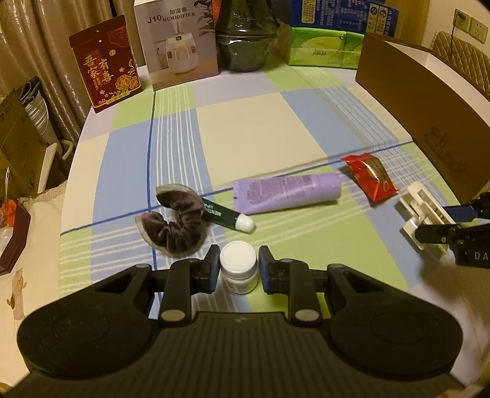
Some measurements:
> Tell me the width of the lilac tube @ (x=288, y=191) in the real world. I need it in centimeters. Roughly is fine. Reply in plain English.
A grasp on the lilac tube @ (x=288, y=191) requires a jaw opening of about 3 centimeters.
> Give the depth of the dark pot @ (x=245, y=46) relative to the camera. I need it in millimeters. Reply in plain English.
In this image, the depth of the dark pot @ (x=245, y=46) is roughly 349 millimeters.
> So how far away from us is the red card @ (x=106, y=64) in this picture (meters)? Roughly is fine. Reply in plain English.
The red card @ (x=106, y=64) lies at roughly 0.30 meters from the camera.
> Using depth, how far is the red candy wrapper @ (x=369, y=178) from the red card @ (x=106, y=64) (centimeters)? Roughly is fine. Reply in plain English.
The red card @ (x=106, y=64) lies at a distance from the red candy wrapper @ (x=369, y=178) of about 44 centimeters.
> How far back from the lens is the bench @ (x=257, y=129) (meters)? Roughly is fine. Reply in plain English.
The z-distance from the camera to the bench @ (x=257, y=129) is 0.30 meters.
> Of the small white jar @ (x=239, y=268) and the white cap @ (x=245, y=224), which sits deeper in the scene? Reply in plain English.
Of the small white jar @ (x=239, y=268) and the white cap @ (x=245, y=224), the more distant from the viewpoint is the white cap.
